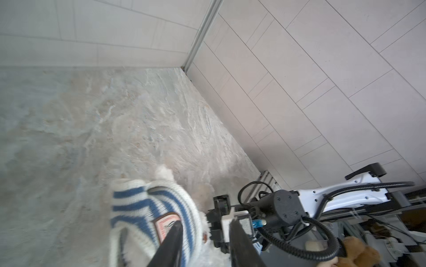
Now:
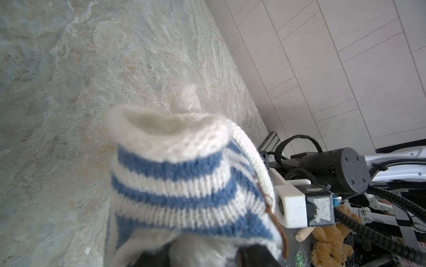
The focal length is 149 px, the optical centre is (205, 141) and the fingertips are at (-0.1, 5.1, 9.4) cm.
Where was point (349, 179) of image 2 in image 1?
[282, 213]
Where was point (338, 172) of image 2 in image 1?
[274, 209]
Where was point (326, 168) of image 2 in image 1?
[268, 207]
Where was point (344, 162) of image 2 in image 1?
[276, 202]
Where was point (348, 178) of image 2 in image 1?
[280, 213]
